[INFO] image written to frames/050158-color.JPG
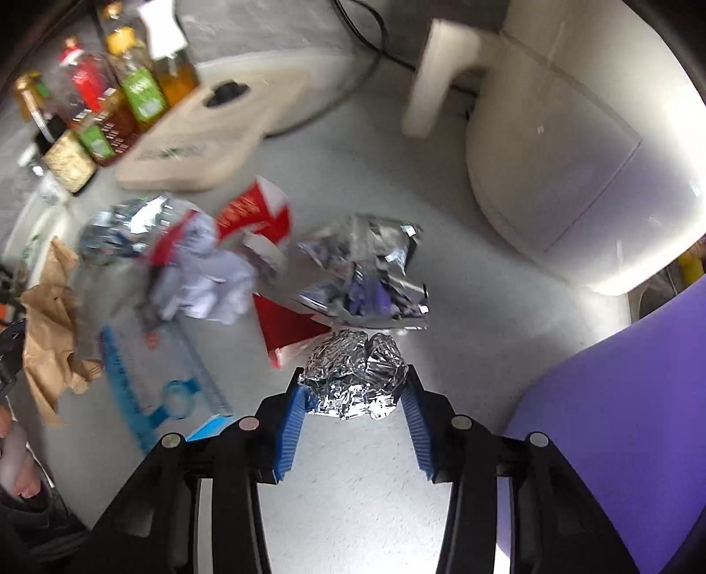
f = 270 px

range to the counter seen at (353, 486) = 0.125m
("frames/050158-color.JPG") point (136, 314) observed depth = 0.133m
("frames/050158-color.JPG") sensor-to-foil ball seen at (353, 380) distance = 0.106m
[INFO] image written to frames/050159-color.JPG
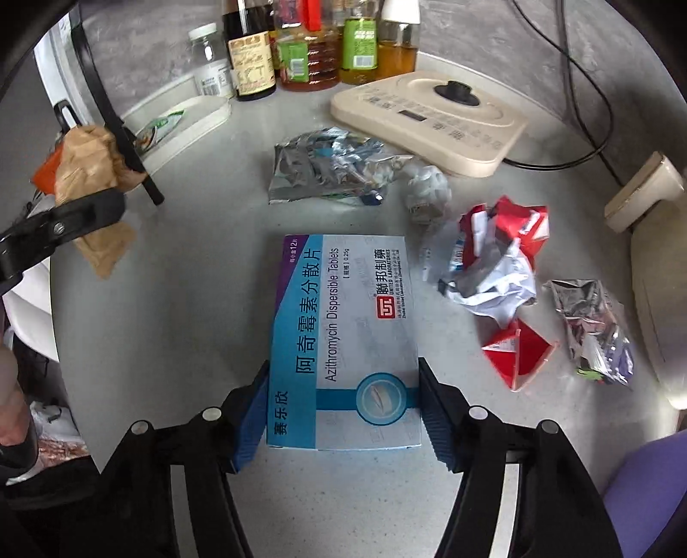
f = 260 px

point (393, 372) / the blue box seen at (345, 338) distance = 0.024m
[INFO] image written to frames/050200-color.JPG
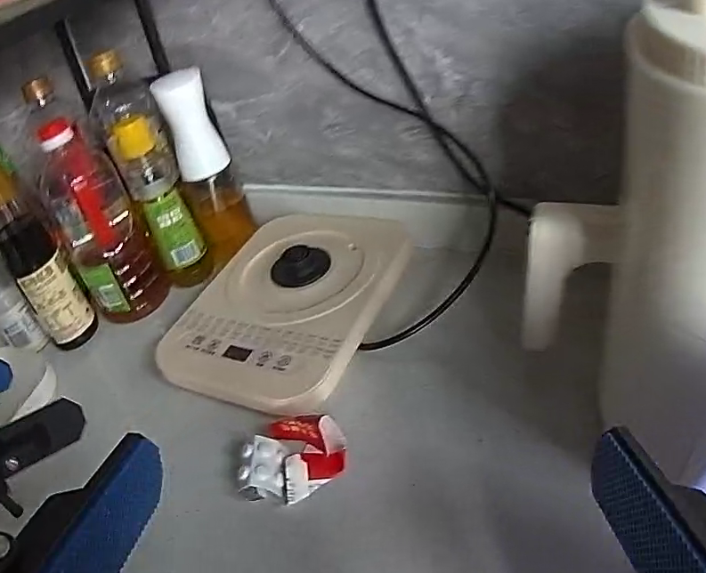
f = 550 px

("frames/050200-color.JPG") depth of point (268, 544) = 0.318m
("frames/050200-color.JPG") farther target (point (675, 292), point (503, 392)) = point (503, 392)
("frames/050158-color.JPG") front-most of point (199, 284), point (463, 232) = point (199, 284)
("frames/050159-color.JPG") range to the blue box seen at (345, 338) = 0.108m
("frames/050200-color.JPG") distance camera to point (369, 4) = 0.395m
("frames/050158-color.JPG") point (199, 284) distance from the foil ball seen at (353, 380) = 0.091m
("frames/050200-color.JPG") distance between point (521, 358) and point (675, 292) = 0.193m
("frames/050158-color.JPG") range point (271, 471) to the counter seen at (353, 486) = 0.087m
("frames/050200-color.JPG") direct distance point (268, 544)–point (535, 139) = 0.362m
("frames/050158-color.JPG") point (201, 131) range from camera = 0.195m
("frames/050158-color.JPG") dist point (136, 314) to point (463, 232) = 0.234m
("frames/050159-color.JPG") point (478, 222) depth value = 0.095m
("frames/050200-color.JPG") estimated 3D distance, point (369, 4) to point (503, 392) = 0.315m
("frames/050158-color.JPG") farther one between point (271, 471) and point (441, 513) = point (441, 513)
